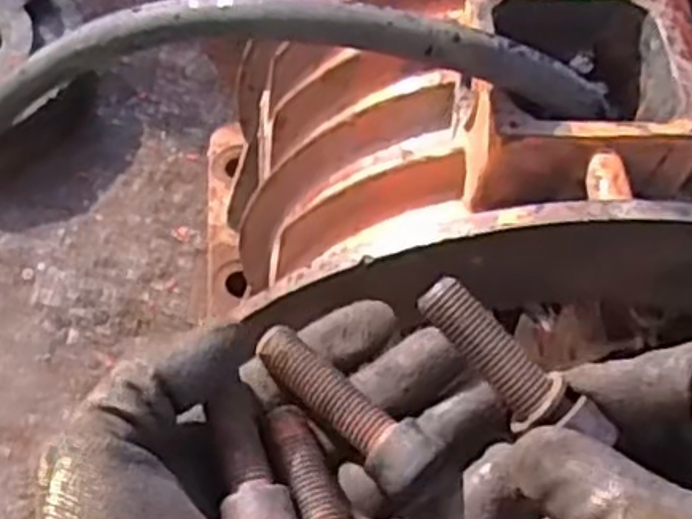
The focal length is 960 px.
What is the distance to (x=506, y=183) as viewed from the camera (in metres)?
0.48

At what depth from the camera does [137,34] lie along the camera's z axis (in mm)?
446

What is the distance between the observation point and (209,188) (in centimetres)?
85.6

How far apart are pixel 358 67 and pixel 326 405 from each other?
0.952 feet

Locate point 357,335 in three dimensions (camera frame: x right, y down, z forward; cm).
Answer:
(0.4, 2.7, 34.6)

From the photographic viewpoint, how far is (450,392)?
34.0 centimetres

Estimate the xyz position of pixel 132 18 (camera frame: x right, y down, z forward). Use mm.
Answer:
(-100, -113, 444)

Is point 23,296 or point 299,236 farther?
point 23,296

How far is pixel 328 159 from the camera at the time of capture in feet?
1.82

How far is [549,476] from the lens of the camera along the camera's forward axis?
0.28m

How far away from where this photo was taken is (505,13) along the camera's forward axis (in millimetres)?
515

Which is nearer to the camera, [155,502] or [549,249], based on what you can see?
[155,502]

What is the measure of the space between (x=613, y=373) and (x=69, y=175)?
2.204 feet

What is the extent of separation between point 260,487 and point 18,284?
1.895ft

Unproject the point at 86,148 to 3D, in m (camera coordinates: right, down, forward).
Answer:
(-0.245, -0.105, 0.893)

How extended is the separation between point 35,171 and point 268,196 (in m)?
0.38

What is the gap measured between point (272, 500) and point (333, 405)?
0.04 m

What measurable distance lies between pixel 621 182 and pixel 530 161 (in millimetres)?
42

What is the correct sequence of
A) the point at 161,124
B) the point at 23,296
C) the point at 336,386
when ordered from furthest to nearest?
1. the point at 161,124
2. the point at 23,296
3. the point at 336,386

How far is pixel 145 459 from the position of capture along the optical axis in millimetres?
277

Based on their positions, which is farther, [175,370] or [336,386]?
[336,386]

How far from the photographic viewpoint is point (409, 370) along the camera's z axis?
337mm

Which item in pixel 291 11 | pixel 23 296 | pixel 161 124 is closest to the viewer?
pixel 291 11
